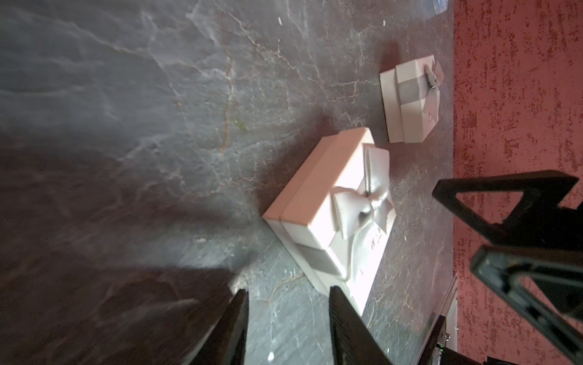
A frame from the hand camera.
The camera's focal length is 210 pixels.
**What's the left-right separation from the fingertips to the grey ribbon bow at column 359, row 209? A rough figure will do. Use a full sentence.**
The lateral offset of the grey ribbon bow at column 359, row 209 from the gripper fingertips is 3 cm right.

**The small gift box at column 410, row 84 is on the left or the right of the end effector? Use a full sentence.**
Relative to my fingers, the small gift box at column 410, row 84 is on my right.

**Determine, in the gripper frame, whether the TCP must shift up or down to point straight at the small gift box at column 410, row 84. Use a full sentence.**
For pointing at the small gift box at column 410, row 84, the required vertical shift in the end effector's frame is up.

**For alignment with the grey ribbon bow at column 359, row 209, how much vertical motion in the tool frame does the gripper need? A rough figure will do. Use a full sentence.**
Relative to where the jaws point in the wrist view, the grey ribbon bow at column 359, row 209 is 3 cm up.

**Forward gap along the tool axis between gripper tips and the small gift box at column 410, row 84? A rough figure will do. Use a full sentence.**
The remaining forward travel before the fingers are even with the small gift box at column 410, row 84 is 16 cm.

